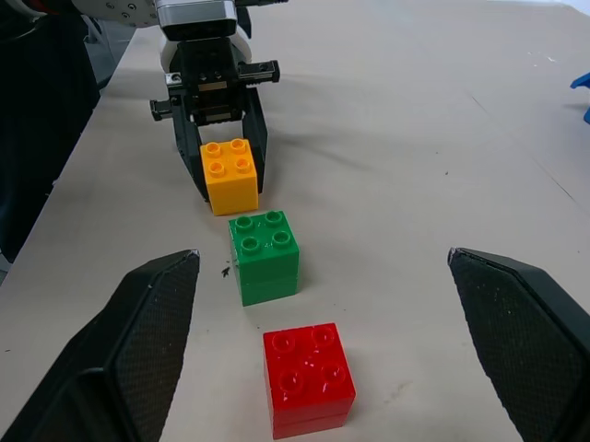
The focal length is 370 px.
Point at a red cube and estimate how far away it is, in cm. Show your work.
Position in the image: (309, 378)
Endpoints: (269, 386), (350, 374)
Size in the image = √((350 − 269)² + (386 − 374)²) = 82 px
Actual size ≈ 3.1 cm
Depth = focal length × actual size / size in the image = 370 × 3.1 / 82 = 14.0 cm
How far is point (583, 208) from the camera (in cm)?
26.4
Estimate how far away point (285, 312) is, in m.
0.19
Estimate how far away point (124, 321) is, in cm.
6.3
